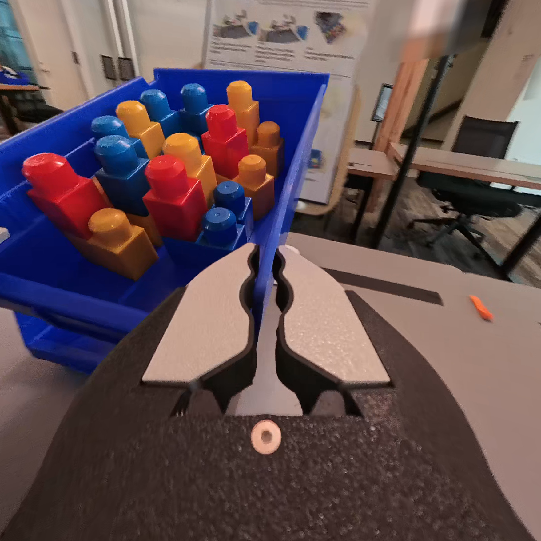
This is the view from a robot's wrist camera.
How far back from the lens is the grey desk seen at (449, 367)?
~41.8 cm
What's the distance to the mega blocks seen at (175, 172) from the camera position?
~16.3 cm
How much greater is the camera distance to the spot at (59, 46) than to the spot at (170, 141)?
~366.0 cm
